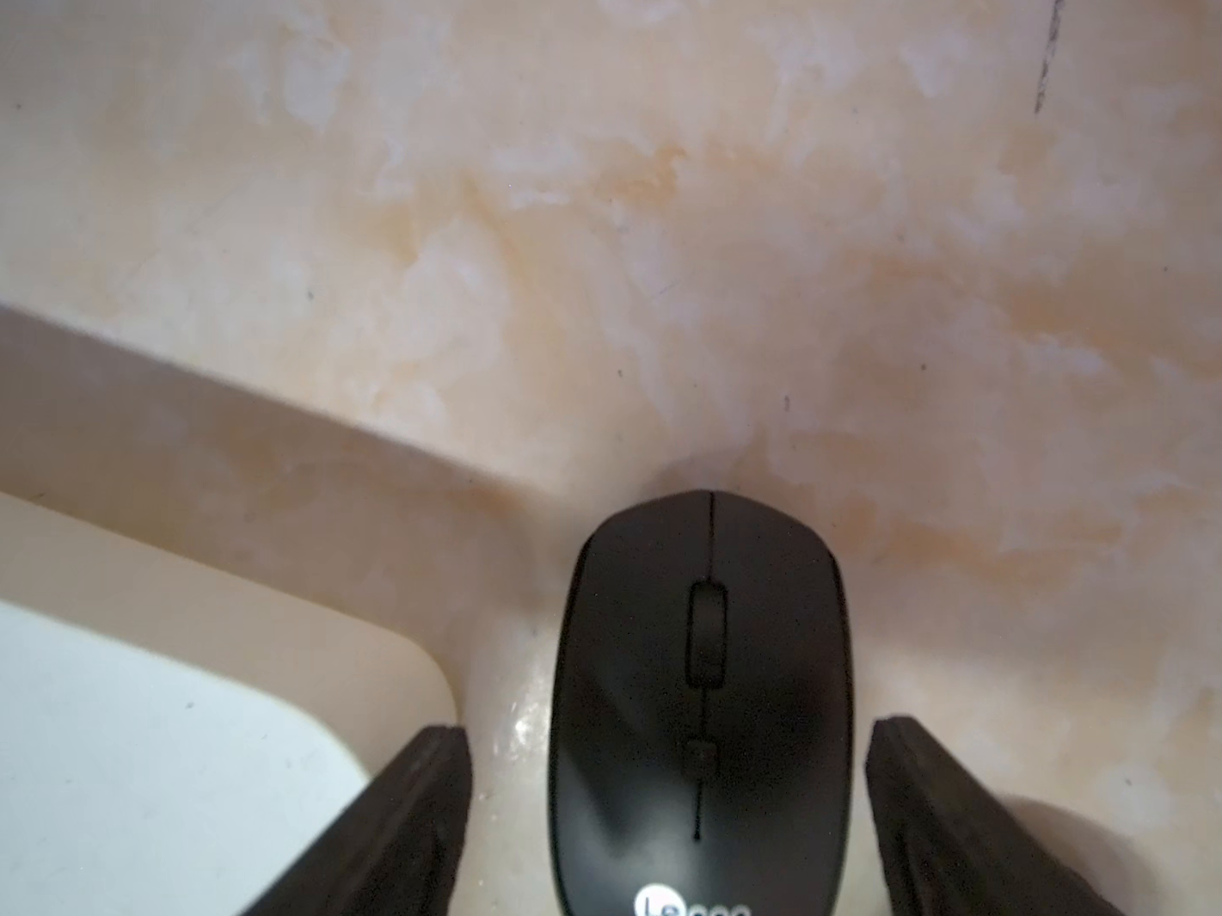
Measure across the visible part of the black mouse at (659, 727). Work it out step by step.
Actual span ≈ 5.3 cm
Endpoints: (551, 727), (852, 727)
Span in the image = 852 - 551 = 301 px
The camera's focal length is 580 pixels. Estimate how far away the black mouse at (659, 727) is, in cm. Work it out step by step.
Distance = focal length × actual span / span in the image = 580 × 5.3 / 301 = 10.2 cm
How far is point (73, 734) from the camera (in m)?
0.138
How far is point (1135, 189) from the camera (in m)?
0.120
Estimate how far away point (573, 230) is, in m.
0.125
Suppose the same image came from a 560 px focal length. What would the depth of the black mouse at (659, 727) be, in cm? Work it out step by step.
Distance = focal length × actual span / span in the image = 560 × 5.3 / 301 = 9.9 cm
